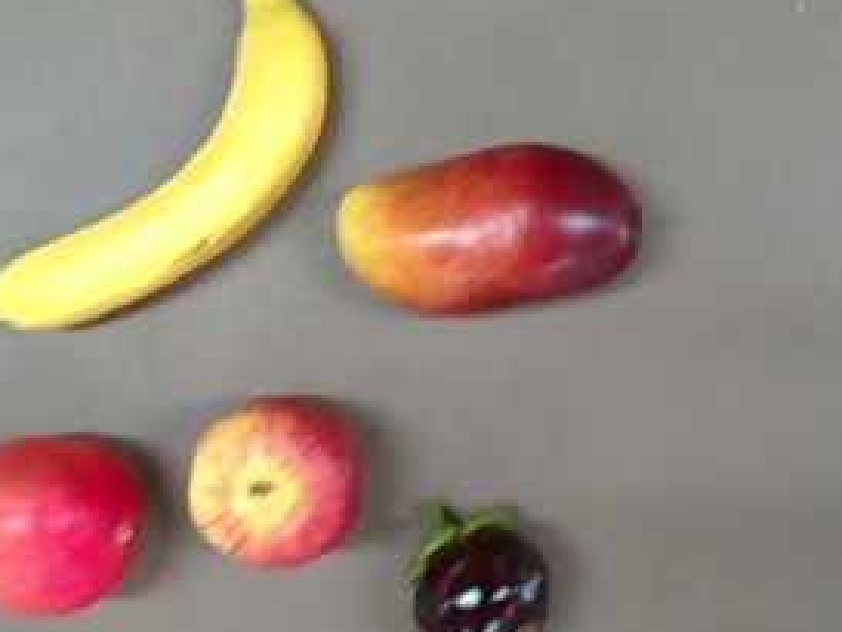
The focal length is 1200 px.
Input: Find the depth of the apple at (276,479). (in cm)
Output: Maybe 47.7 centimeters.
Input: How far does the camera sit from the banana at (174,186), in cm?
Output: Somewhere near 49.5 centimeters.
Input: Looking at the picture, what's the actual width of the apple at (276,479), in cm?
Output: Around 6.8 centimeters, I'd say.
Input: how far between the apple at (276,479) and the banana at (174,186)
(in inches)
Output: My estimate is 5.1 inches.
